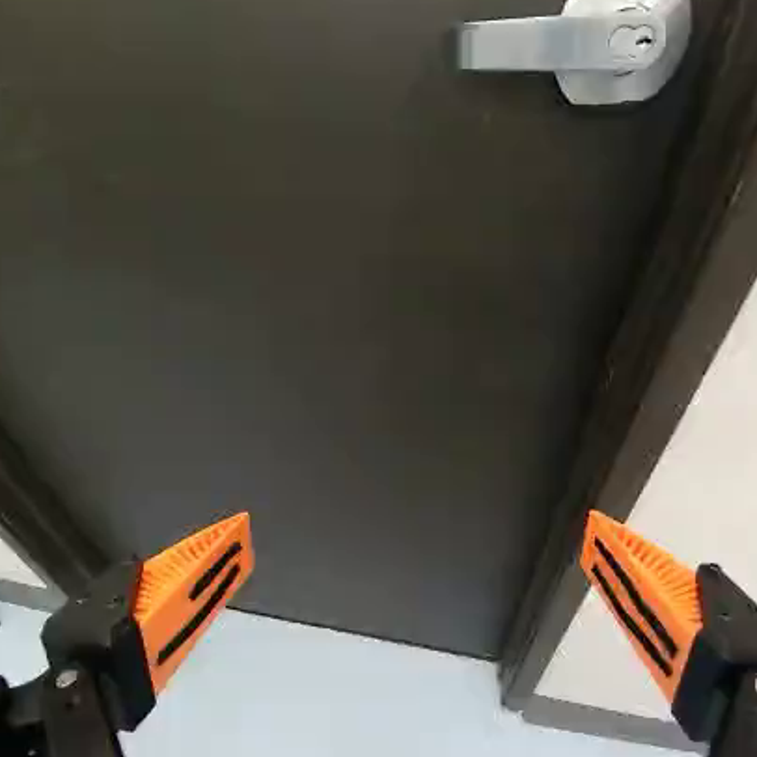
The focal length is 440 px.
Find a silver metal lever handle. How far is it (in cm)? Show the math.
Location: (524, 45)
Endpoints: (457, 31), (690, 31)
Apparent size = 690 - 457 = 233 px
True size ~ 14.1 cm
Distance = focal length * true size / apparent size = 440 * 14.1 / 233 = 26.6 cm
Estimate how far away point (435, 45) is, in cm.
31.8
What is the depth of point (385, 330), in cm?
47.3
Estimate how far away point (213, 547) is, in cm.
15.9
